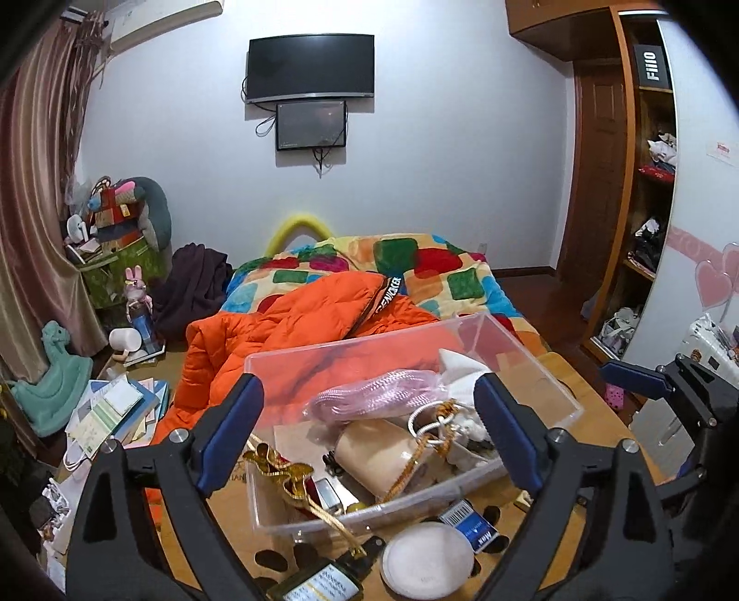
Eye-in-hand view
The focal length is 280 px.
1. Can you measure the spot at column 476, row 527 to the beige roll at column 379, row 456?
approximately 10.9 cm
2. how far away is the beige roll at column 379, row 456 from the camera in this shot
approximately 17.6 cm
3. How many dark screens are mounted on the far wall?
Two screens
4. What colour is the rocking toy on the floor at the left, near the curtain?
The rocking toy is a pale blue-green.
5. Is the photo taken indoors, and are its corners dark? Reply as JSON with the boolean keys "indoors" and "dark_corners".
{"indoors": true, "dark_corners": true}
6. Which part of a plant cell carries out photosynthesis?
The chloroplast
